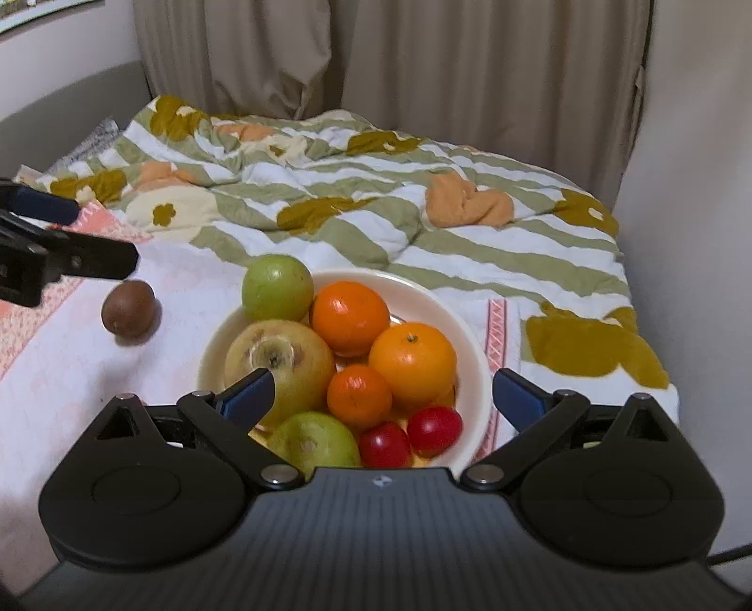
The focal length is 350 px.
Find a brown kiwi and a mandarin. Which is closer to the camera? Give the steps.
Brown kiwi: pixel (129, 308), depth ≈ 24.8 cm
Mandarin: pixel (413, 355), depth ≈ 21.2 cm
Depths: 21.2 < 24.8
Answer: mandarin
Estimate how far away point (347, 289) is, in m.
0.253
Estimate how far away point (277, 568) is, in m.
0.035
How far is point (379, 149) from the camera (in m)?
1.046
